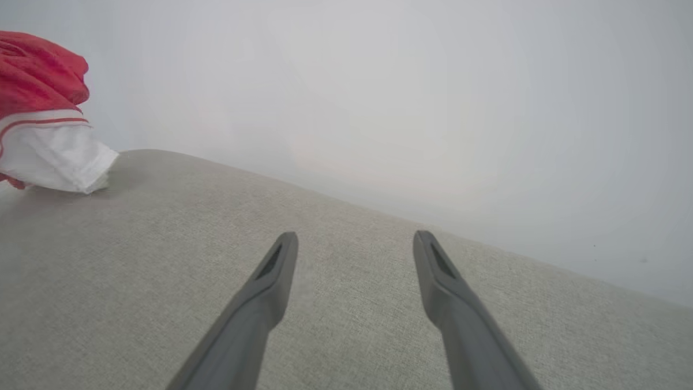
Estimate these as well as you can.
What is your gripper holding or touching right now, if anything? Your gripper is open and isn't holding anything.
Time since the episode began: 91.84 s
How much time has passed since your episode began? 91.84 seconds
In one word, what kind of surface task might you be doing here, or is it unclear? Unclear
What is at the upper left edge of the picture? Red and white fabric
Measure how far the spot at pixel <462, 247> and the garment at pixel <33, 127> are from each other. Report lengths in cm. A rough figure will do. 52 cm
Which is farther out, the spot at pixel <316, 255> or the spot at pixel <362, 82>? the spot at pixel <362, 82>
